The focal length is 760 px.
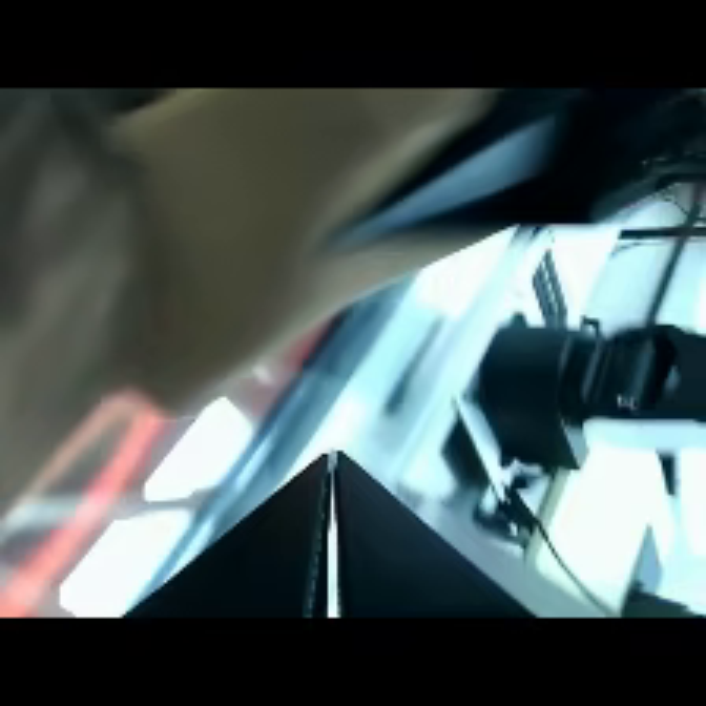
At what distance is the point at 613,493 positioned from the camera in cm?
91.9

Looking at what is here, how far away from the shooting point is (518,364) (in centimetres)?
62.8

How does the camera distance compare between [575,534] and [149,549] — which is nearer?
[149,549]

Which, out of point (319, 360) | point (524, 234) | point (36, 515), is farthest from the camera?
point (524, 234)

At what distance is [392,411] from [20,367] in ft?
0.998

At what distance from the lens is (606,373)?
1.961ft

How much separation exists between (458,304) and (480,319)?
1.06 inches

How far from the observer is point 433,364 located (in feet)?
2.024

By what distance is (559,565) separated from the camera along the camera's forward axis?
2.634 feet

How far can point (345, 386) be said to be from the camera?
1.760 ft

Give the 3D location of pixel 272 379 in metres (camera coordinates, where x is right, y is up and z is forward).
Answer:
(-0.037, -0.009, 0.491)

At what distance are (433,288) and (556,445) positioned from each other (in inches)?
6.90

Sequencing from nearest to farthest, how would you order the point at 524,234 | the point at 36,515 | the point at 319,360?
the point at 36,515 < the point at 319,360 < the point at 524,234

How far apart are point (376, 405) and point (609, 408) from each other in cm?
18.4

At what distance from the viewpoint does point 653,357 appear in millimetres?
588

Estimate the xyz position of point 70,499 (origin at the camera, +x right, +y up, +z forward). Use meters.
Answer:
(-0.131, -0.068, 0.384)

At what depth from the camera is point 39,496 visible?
370mm

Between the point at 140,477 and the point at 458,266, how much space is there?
33.7 cm

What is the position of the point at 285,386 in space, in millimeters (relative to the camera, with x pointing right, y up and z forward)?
(-29, -14, 502)

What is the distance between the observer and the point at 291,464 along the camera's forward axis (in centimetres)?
50.2

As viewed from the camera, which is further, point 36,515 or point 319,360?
point 319,360

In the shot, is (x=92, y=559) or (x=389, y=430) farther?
(x=389, y=430)

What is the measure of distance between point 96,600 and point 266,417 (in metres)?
0.152
